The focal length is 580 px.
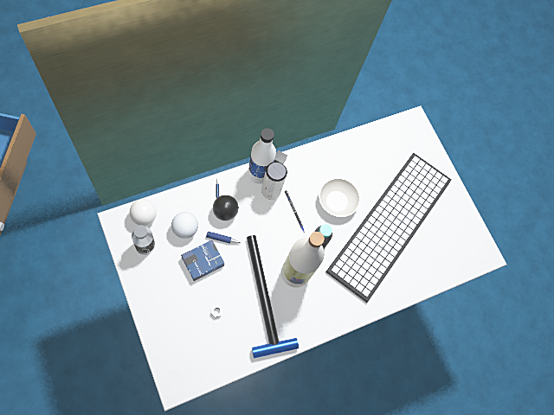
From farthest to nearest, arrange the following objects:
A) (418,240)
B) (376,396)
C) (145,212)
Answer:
(376,396) > (418,240) > (145,212)

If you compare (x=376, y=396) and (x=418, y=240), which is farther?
(x=376, y=396)

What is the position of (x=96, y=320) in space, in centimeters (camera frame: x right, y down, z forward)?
(-63.2, 39.6, 204.3)

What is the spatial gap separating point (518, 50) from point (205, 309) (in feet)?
6.710

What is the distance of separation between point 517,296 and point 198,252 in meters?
1.414

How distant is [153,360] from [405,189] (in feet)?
2.581

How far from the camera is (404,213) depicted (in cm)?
155.1

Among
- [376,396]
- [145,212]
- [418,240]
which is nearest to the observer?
[145,212]

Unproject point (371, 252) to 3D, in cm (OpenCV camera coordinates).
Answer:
(24.6, 11.6, 150.5)

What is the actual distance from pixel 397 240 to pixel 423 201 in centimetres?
14.0

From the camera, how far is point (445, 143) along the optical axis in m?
2.454

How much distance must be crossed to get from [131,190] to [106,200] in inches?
3.82

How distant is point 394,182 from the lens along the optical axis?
5.189 ft

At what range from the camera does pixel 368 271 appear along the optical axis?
1486mm

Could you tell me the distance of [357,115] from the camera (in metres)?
2.451

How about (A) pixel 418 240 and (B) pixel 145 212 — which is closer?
(B) pixel 145 212

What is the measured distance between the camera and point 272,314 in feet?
4.636

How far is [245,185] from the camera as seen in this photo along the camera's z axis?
1544mm

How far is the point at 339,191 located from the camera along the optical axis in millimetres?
1565

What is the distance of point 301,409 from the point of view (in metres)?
2.019

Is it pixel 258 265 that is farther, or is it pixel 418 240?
pixel 418 240

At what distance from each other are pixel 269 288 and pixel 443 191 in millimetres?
554

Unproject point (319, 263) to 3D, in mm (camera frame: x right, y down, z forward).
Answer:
(95, 124, 1292)
